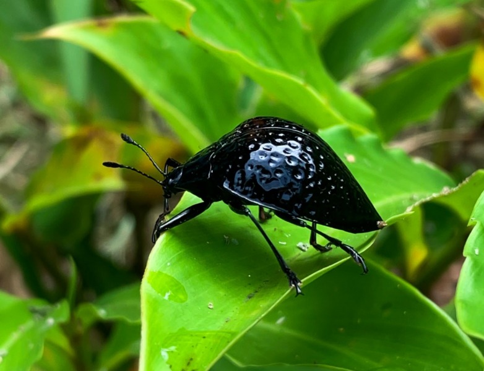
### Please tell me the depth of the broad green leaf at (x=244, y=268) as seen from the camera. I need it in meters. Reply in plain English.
The broad green leaf at (x=244, y=268) has a depth from the camera of 0.089 meters.

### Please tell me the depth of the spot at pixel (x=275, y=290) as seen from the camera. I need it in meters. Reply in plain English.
The spot at pixel (x=275, y=290) has a depth from the camera of 0.085 meters.

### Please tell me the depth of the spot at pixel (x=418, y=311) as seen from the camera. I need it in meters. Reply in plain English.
The spot at pixel (x=418, y=311) has a depth from the camera of 0.091 meters.

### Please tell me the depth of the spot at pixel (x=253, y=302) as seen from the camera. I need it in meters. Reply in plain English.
The spot at pixel (x=253, y=302) has a depth from the camera of 0.083 meters.

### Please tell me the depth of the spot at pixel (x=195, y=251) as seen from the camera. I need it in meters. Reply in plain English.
The spot at pixel (x=195, y=251) has a depth from the camera of 0.087 meters.

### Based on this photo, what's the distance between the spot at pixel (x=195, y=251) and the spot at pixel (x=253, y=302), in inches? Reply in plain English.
The spot at pixel (x=195, y=251) and the spot at pixel (x=253, y=302) are 0.4 inches apart.

